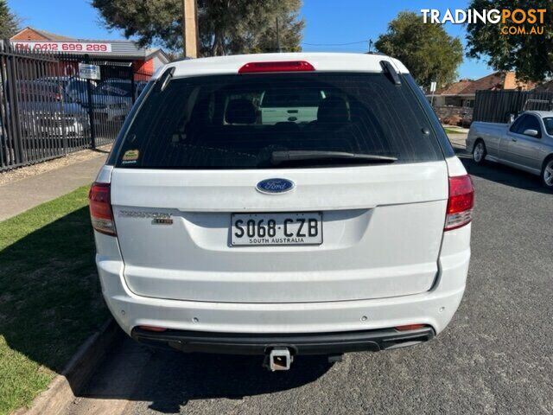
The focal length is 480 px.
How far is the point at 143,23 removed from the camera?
83.6 ft

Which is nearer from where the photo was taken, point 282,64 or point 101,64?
point 282,64

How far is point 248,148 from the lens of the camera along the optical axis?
2484 millimetres

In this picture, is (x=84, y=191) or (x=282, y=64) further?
(x=84, y=191)

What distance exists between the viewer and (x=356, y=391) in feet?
9.85

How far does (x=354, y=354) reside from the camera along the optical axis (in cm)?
346

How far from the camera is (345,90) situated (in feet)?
8.70

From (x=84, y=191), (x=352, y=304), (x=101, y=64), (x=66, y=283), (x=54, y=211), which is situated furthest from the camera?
(x=101, y=64)

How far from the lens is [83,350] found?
322 centimetres

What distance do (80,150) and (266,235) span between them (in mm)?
12157

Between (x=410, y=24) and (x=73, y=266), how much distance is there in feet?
186

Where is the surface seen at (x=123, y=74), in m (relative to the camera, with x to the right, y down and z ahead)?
(-5.07, -4.41, 16.09)

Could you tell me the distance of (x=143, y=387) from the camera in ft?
10.2

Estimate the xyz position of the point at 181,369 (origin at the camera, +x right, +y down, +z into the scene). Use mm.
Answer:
(-652, 1107, 3305)

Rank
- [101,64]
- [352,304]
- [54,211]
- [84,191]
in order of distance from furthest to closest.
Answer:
1. [101,64]
2. [84,191]
3. [54,211]
4. [352,304]

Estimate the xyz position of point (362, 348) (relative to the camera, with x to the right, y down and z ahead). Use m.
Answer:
(0.44, 0.73, 2.50)

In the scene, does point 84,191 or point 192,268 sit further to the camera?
point 84,191

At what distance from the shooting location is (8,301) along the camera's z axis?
387cm

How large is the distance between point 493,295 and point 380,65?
2.71 meters

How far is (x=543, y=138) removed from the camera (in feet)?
33.2

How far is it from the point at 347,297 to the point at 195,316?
0.78 m

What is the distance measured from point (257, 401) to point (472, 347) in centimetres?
163

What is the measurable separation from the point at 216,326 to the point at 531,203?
7542mm
